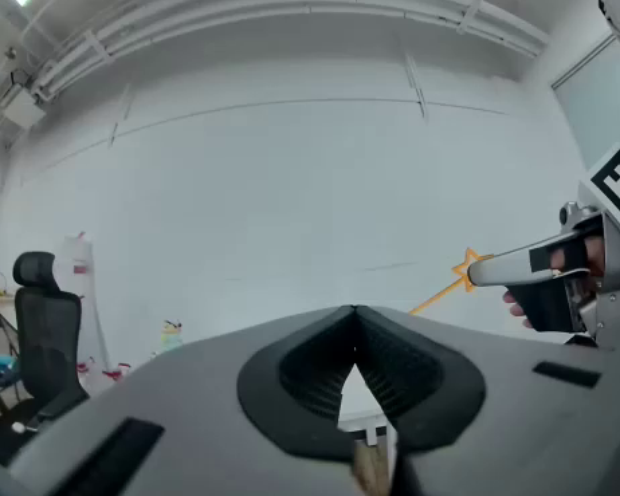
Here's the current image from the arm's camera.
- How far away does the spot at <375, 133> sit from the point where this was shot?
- Depth: 106.1 cm.
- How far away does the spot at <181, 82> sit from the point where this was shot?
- Depth: 122.1 cm.
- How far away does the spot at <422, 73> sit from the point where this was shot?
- Depth: 103.6 cm.
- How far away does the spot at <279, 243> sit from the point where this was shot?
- Depth: 109.9 cm.
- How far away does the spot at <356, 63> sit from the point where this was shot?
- Depth: 109.5 cm.
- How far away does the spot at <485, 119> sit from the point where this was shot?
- Depth: 97.1 cm.
